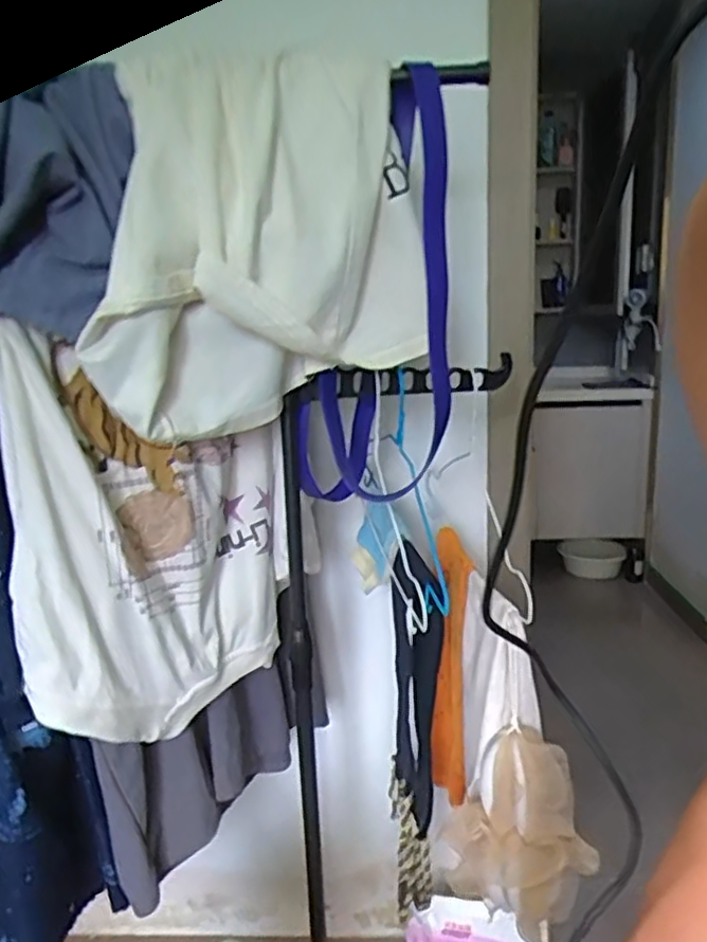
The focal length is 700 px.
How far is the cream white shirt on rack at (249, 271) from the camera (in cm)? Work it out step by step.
Edge pixels: (239, 57), (239, 433)
True size ≈ 37.8 cm
Apparent size = 433 − 57 = 376 px
Distance = focal length × true size ÷ apparent size = 700 × 37.8 ÷ 376 = 70.4 cm
